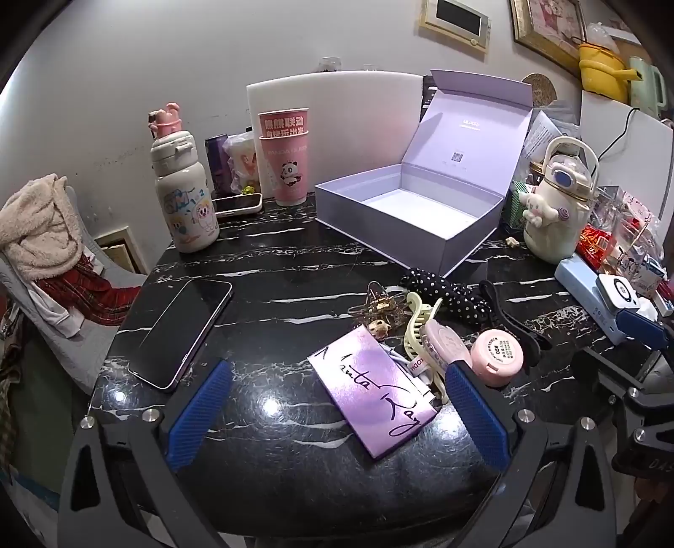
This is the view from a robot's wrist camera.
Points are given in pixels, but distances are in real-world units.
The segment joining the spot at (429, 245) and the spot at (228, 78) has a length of 69.1 centimeters.
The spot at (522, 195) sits 30.6 centimeters from the camera.
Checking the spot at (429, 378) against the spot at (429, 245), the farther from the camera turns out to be the spot at (429, 245).
